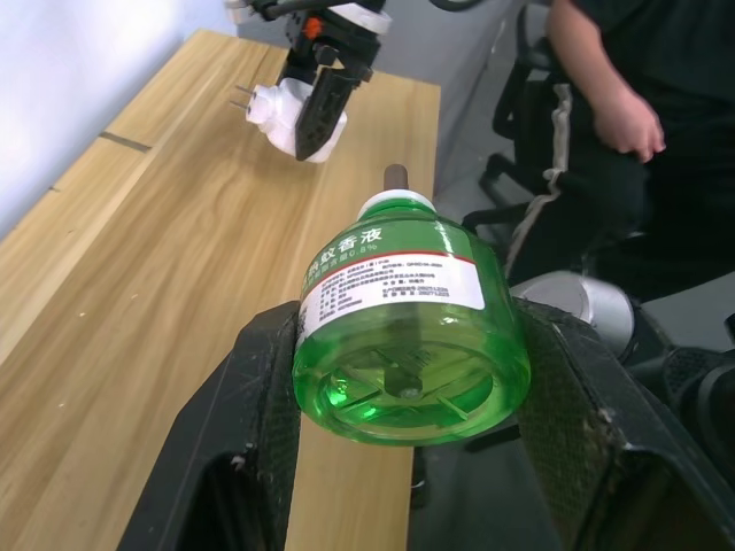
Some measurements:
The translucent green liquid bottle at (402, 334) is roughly 5cm across.
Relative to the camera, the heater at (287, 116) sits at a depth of 33cm.
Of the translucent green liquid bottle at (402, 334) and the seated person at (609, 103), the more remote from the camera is the seated person.
